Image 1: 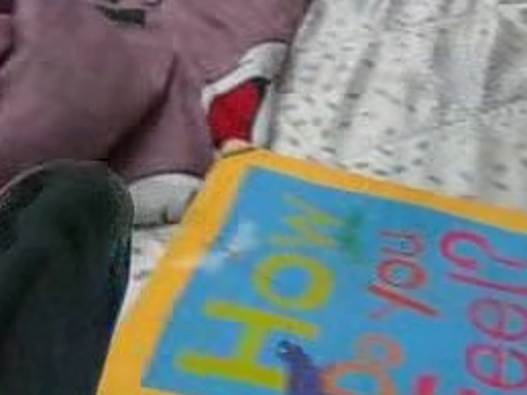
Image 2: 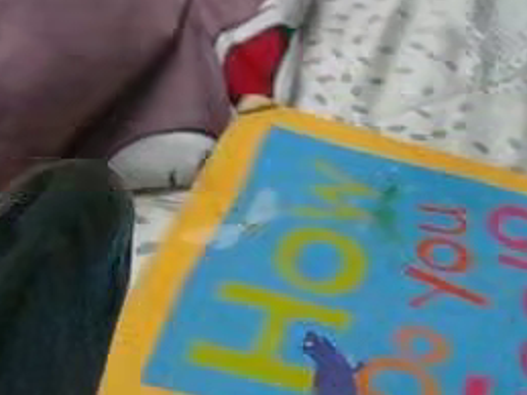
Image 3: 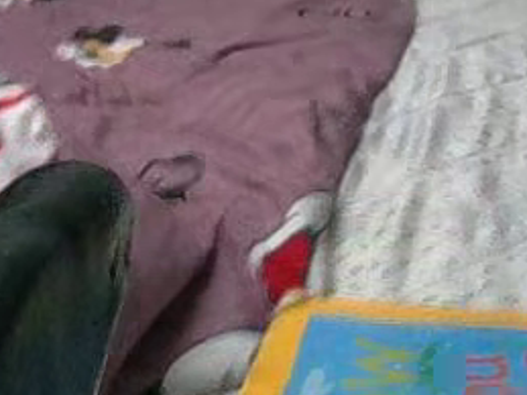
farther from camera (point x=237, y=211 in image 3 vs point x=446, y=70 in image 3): point x=446, y=70 in image 3
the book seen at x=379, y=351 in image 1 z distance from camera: 12.6 inches
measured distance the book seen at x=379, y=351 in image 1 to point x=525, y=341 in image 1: 2.4 inches
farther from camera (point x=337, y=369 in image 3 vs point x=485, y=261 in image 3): point x=485, y=261 in image 3
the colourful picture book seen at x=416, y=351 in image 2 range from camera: 10.6 inches
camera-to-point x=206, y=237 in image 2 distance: 11.8 inches
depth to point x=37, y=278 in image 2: 2.9 inches
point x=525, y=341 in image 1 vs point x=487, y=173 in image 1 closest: point x=525, y=341 in image 1
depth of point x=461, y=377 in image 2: 10.4 inches
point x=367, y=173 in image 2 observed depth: 13.1 inches
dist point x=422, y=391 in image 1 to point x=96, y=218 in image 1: 9.4 inches
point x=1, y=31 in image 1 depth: 13.8 inches
